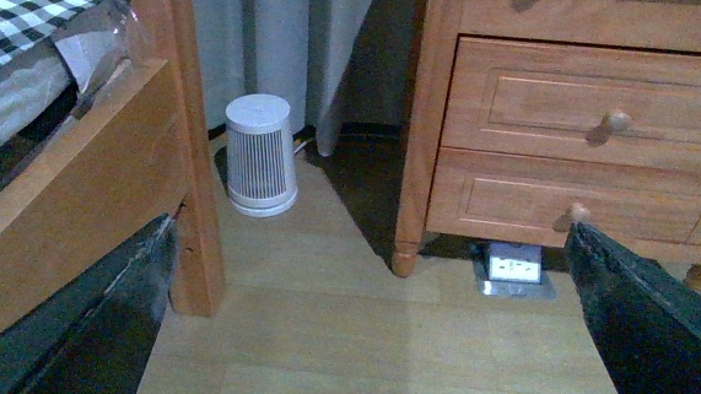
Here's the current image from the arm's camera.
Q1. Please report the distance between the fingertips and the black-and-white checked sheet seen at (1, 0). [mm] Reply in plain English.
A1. The straight-line distance between the gripper tips and the black-and-white checked sheet is 324 mm.

